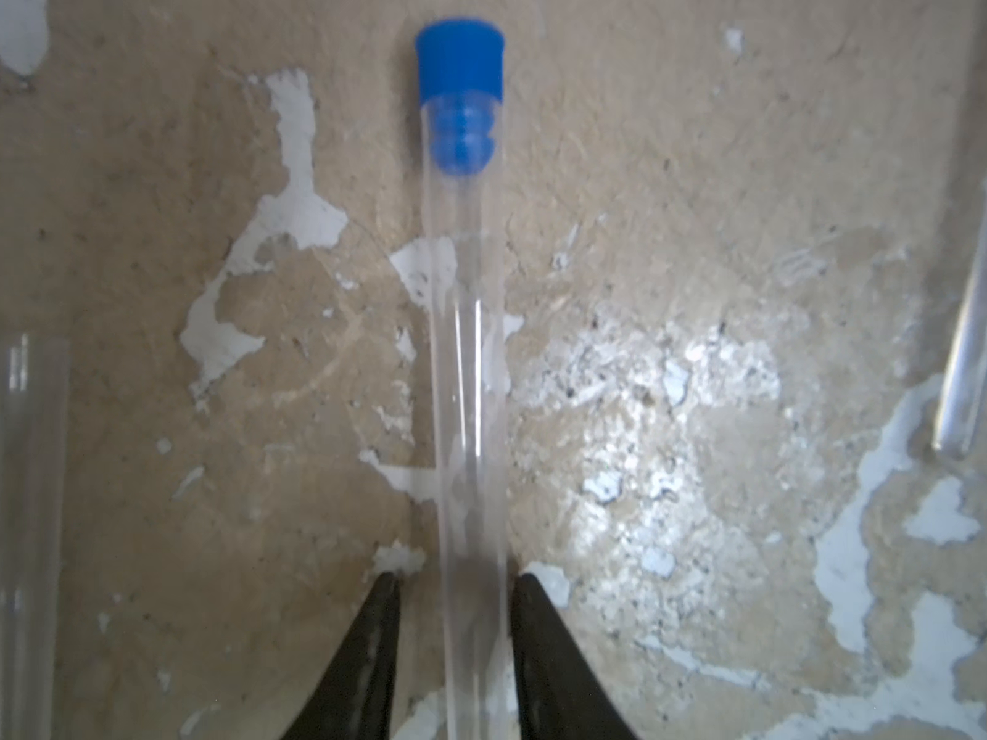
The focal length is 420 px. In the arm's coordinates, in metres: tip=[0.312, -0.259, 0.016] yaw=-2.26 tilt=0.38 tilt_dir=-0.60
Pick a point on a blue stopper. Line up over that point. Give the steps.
Blue stopper: at (461, 58)
Where the gripper would land: (457, 600)
Error right in the picture: about 0.002 m
Error up in the picture: about 0.101 m
Picture right, in the arm's axes = (cos(yaw), sin(yaw)) = (cos(-2.26), sin(-2.26)) = (-0.636, -0.772)
Picture up, in the arm's axes = (-sin(yaw), cos(yaw)) = (0.772, -0.636)
Move = error right * picture right + error up * picture up = 0.002 * (-0.636, -0.772) + 0.101 * (0.772, -0.636) = (0.077, -0.066) m
Target = tip + move = (0.312, -0.259) + (0.077, -0.066) = (0.389, -0.325) m
Length of the move = sqrt(0.077^2 + (-0.066)^2) = 0.101 m
Lined up before moving (within 0.02 m)? 0.101 >= 0.02, so no
